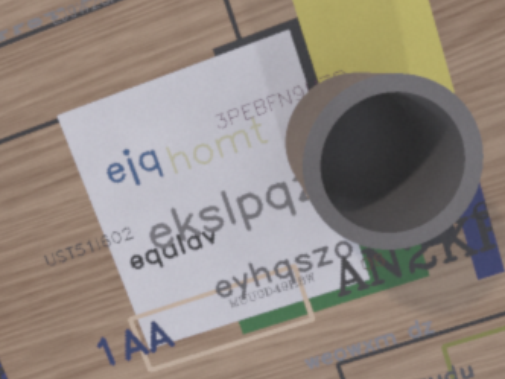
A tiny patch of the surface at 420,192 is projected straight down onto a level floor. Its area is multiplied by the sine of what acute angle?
0°
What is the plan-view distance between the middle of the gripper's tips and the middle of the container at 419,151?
4 cm
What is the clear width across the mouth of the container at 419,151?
4 cm
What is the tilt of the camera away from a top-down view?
11°
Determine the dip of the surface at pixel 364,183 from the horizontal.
0°
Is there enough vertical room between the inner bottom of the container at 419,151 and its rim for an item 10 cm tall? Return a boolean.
false
